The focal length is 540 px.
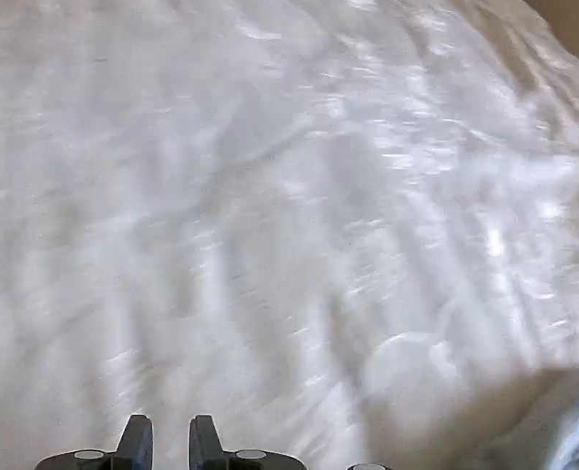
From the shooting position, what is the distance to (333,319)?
28.3 cm

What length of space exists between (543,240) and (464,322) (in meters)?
0.158

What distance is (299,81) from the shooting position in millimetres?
403

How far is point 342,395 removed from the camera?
0.256 meters

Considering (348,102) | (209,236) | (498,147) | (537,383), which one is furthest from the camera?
(498,147)

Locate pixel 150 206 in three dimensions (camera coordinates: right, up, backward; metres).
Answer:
(-0.072, 0.016, -0.276)

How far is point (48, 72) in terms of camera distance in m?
0.305

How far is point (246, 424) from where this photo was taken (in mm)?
227

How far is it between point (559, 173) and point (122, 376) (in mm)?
483

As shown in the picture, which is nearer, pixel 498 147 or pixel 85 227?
pixel 85 227

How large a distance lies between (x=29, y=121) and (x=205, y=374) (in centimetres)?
17.4

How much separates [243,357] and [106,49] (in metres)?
0.229

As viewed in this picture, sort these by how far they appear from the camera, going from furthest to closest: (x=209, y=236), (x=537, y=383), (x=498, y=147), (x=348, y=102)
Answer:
(x=498, y=147)
(x=348, y=102)
(x=537, y=383)
(x=209, y=236)

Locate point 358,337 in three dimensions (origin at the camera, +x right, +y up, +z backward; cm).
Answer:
(3.7, -5.3, -28.2)

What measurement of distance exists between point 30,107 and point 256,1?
0.259 m

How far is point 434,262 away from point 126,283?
0.656ft

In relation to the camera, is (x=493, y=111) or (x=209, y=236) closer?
(x=209, y=236)

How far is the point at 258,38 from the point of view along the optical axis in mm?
420

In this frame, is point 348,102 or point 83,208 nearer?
point 83,208

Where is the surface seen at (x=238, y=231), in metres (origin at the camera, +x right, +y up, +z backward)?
(-0.028, 0.002, -0.291)

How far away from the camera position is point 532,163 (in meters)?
0.500

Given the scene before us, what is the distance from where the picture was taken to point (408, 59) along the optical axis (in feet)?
1.686

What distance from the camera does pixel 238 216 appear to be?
297mm
